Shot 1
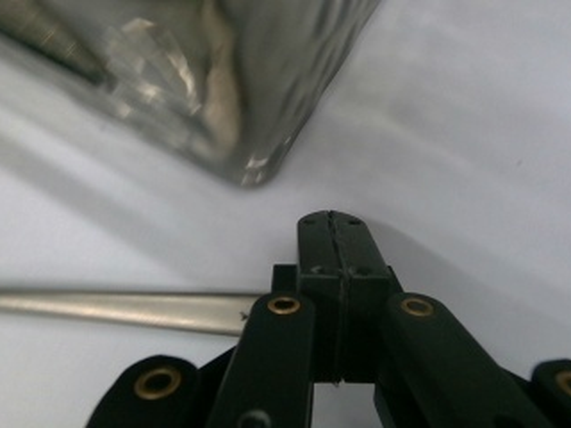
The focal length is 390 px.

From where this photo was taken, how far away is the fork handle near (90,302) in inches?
roughly 4.4 inches
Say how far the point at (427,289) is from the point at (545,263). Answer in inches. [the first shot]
roughly 1.4 inches
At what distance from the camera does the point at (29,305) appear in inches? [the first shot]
roughly 4.4 inches
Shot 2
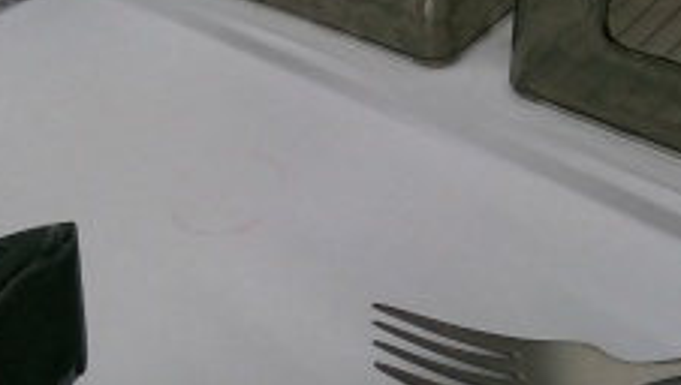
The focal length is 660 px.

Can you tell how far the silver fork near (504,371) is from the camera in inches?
roughly 6.4 inches
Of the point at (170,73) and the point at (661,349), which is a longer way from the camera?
the point at (170,73)
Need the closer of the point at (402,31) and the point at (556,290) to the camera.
the point at (556,290)
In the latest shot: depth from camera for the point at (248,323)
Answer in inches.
roughly 7.2 inches
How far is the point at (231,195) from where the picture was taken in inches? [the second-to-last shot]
roughly 4.6 inches
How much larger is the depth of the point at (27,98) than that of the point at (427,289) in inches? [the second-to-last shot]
roughly 0.8 inches
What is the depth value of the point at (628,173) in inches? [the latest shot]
roughly 8.0 inches
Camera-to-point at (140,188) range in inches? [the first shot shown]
roughly 4.7 inches
